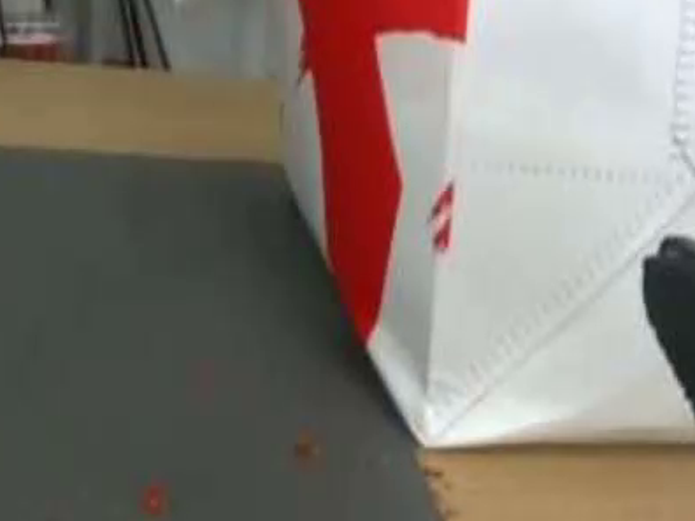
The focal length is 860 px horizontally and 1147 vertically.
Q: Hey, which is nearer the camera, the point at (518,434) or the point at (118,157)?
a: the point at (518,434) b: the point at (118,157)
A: a
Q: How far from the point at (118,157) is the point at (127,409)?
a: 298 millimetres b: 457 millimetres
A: a
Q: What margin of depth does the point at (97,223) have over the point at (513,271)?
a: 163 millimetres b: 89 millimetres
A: a
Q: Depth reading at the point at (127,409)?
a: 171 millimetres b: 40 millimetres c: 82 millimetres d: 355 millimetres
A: d
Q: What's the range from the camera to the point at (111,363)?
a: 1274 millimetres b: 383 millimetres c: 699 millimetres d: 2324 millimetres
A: b
